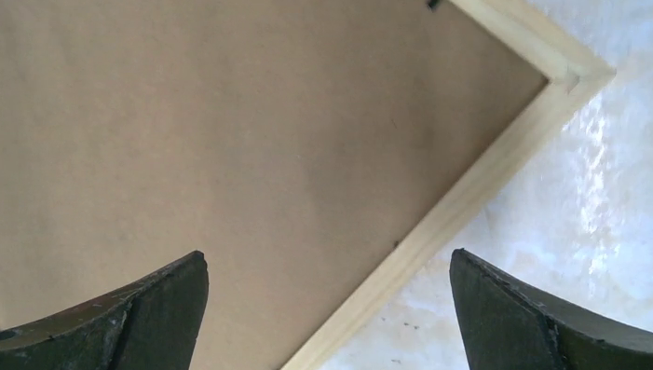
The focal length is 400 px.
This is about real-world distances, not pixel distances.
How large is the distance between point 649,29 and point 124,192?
28.2 centimetres

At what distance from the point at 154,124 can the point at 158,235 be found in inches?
2.81

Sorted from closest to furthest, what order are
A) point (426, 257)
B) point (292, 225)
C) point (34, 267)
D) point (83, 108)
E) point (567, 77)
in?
point (567, 77) < point (426, 257) < point (292, 225) < point (83, 108) < point (34, 267)

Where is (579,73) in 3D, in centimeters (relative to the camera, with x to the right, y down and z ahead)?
(10.3, -4.5, 16.0)

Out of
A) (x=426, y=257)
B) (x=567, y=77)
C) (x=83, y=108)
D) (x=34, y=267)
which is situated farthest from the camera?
(x=34, y=267)

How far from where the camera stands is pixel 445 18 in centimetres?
17.4

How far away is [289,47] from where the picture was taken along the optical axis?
200 mm

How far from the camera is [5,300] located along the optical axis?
34.7 cm

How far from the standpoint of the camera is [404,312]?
0.216 metres

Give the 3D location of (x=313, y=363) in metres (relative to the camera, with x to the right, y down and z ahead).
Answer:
(-0.008, 0.111, 0.246)

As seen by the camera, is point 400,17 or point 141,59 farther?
point 141,59

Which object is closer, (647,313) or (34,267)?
(647,313)

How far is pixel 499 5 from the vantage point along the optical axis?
16.5 cm

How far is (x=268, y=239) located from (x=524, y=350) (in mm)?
165

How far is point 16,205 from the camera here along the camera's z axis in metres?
0.307

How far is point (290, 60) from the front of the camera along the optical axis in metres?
0.201

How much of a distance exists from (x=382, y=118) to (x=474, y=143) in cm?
4.4

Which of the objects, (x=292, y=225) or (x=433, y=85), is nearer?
(x=433, y=85)

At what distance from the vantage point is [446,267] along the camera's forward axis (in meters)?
0.201

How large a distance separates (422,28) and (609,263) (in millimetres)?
134

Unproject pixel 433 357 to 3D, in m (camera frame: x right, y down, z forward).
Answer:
(0.060, 0.096, 0.217)

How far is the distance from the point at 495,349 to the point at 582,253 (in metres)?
0.102

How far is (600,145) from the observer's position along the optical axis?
0.164 metres
